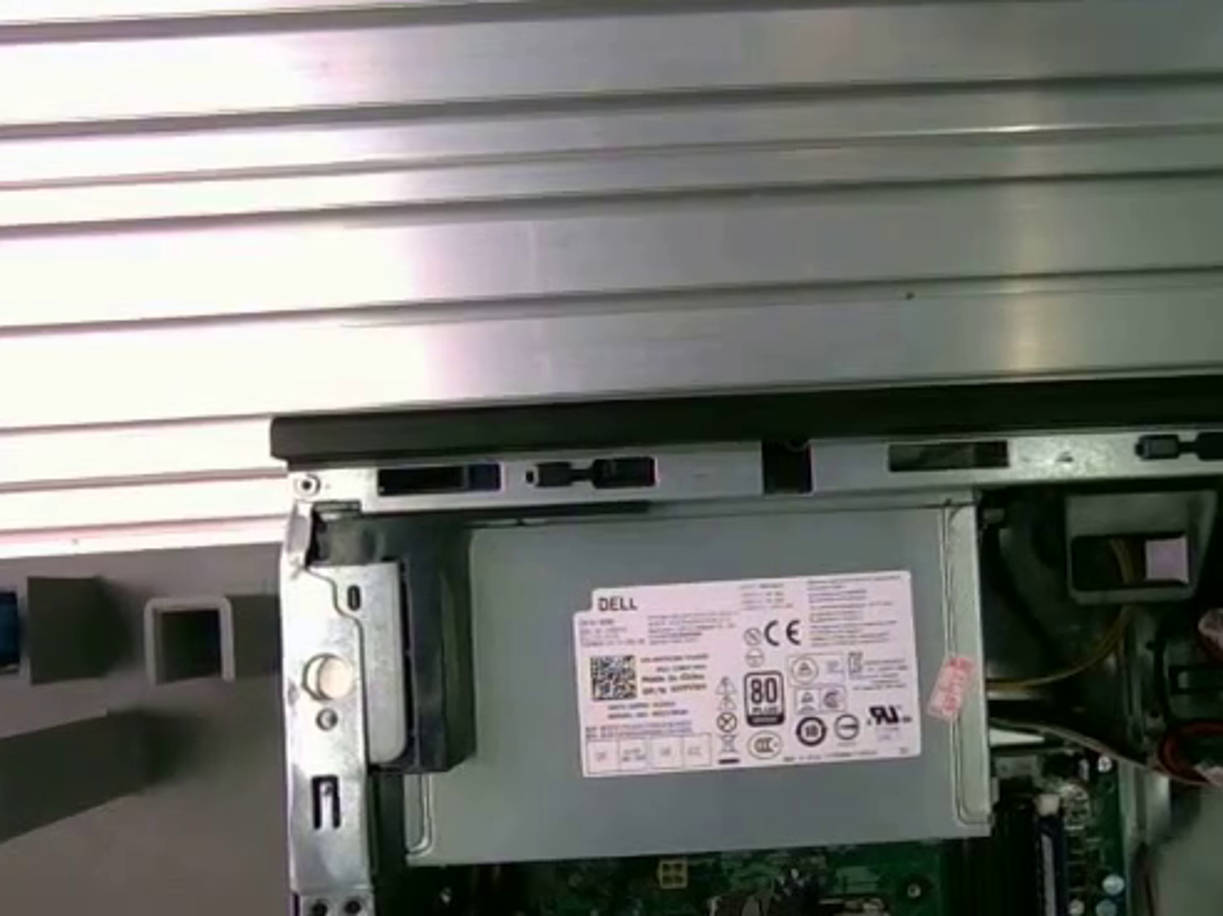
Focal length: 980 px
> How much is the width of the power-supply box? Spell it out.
eight centimetres
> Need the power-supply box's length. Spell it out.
eleven centimetres
